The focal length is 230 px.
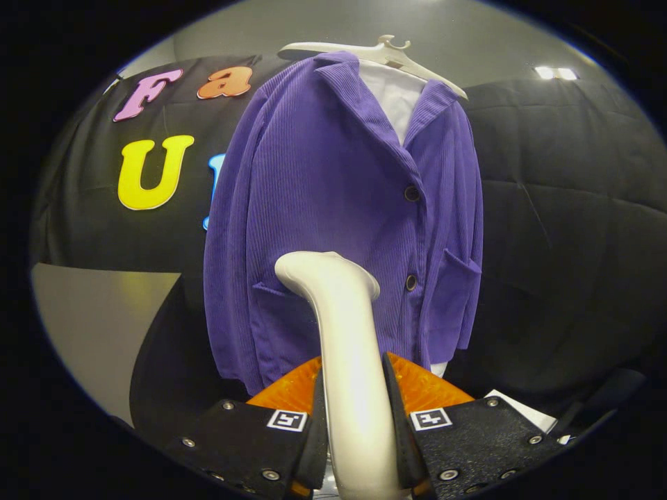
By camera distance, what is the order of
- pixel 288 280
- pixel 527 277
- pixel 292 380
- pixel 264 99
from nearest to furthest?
pixel 292 380, pixel 288 280, pixel 264 99, pixel 527 277

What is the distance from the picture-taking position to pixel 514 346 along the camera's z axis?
0.480 metres

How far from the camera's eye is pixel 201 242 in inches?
27.05

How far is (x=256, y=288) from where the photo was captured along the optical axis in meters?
0.217

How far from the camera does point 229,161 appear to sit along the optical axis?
0.220 m

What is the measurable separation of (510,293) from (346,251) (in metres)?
0.607

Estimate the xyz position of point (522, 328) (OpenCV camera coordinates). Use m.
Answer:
(0.564, 0.268, 0.469)

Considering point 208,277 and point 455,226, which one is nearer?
point 208,277

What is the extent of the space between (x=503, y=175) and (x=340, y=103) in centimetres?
64.4

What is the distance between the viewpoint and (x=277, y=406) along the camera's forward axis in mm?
75

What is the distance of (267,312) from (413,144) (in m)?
0.284

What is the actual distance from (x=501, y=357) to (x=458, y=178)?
2.238 feet

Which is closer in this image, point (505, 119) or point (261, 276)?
point (261, 276)

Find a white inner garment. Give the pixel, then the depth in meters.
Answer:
(397, 101), 0.244 meters

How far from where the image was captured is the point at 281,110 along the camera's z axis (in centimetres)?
20.2

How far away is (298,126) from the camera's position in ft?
0.693

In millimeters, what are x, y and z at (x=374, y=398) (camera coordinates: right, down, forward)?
(17, 79, 83)

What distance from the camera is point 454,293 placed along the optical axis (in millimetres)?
282

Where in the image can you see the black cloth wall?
(574,230)
